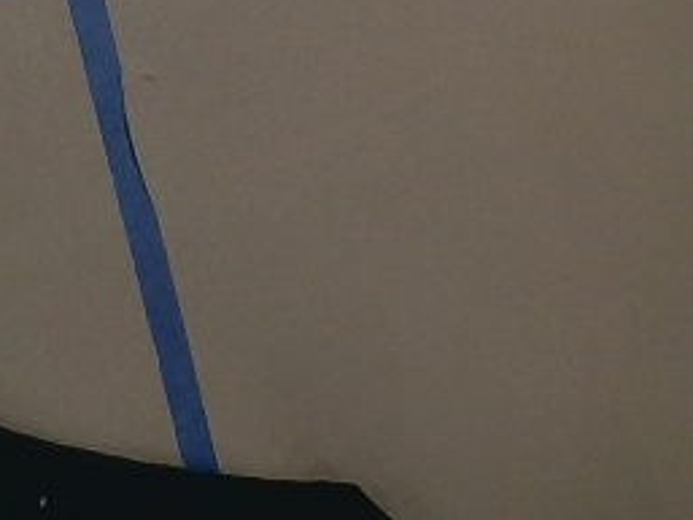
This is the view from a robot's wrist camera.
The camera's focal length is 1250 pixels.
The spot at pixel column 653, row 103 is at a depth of 39.9 cm.
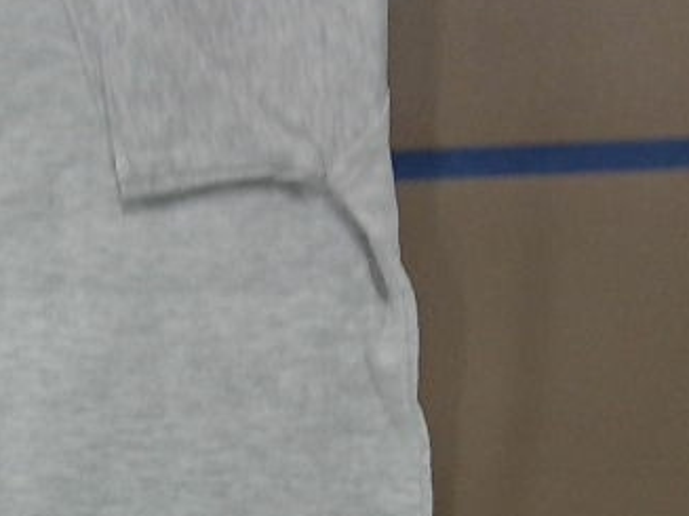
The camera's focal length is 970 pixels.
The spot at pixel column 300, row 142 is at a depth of 30.6 cm.
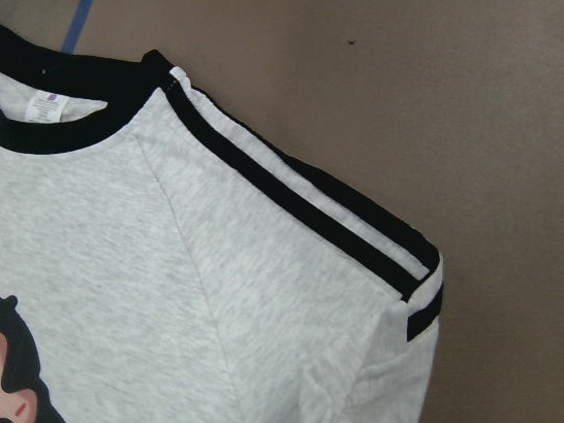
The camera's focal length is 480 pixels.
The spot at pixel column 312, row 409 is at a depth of 21.2 cm.
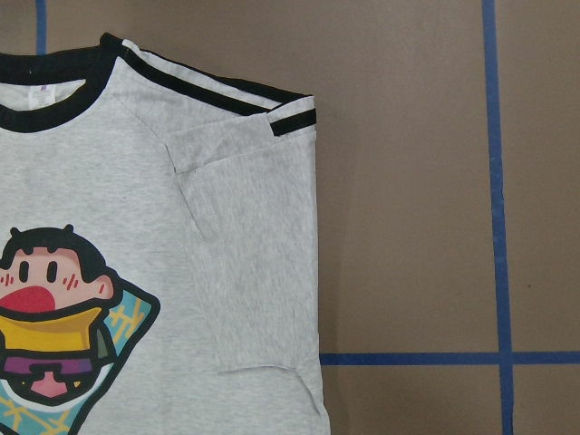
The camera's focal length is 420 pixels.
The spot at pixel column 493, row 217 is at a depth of 34.0 cm.
